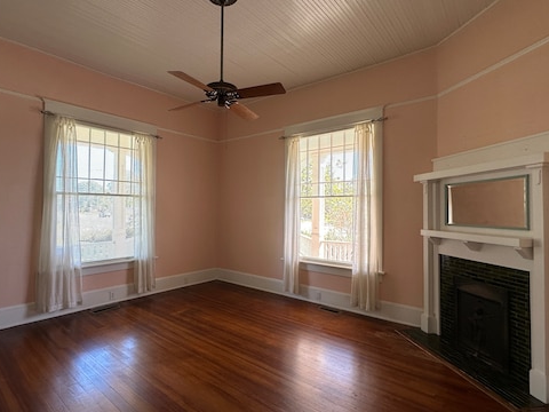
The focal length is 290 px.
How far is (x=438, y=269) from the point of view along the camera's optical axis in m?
3.40

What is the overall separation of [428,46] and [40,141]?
503 cm

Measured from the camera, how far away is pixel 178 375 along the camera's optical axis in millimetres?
2436

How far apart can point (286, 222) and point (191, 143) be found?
7.82 feet

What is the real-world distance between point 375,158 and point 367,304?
1981mm

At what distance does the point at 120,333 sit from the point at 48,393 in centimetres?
112

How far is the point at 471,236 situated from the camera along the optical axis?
9.39 feet

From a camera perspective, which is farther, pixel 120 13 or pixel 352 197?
pixel 352 197

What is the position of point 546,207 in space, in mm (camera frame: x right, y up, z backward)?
(2108, -14, -2386)

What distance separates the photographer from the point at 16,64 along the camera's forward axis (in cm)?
332

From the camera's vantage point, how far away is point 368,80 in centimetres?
416

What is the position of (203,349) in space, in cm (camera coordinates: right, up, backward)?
(-75, -148, -293)

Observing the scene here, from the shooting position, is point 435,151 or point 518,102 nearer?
point 518,102

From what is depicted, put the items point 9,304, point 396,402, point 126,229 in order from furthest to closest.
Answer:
1. point 126,229
2. point 9,304
3. point 396,402

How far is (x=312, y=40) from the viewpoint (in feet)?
11.4

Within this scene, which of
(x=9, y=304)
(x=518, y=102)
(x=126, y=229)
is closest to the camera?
(x=518, y=102)

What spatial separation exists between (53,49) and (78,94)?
1.90 feet

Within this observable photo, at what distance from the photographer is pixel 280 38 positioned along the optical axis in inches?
134

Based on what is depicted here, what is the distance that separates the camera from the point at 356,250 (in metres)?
4.09

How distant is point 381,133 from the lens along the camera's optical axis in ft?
13.1

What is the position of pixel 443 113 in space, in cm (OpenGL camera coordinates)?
(197, 108, -353)

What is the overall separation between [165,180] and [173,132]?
89 cm

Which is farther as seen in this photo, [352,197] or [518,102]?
[352,197]
